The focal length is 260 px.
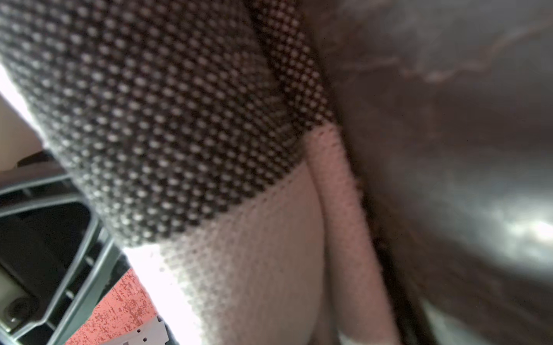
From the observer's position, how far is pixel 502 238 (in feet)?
0.153

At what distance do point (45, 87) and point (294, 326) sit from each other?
7.1 centimetres

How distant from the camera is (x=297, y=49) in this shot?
0.205 ft

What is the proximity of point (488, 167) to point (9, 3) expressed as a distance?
0.084 metres

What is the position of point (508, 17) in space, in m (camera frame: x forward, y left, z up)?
(0.037, -0.029, 0.018)

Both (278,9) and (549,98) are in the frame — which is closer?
(549,98)

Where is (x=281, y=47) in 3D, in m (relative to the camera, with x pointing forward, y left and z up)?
(0.062, -0.001, 0.027)

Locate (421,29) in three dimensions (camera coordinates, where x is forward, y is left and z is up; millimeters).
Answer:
(45, -23, 21)

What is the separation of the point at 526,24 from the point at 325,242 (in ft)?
0.161

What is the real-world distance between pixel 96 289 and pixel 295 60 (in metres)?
0.104

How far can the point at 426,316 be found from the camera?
67mm

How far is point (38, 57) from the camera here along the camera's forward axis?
4.3 cm

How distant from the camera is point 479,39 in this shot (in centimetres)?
4.0

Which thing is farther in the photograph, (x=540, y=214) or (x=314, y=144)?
(x=314, y=144)

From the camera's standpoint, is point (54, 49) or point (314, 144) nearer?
point (54, 49)

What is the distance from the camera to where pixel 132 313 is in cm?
72.2

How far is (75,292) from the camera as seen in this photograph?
89 millimetres

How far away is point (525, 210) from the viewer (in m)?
0.043

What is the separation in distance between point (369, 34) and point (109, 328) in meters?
0.941

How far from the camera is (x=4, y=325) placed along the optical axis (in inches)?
3.48

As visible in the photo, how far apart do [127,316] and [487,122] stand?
92.2 centimetres
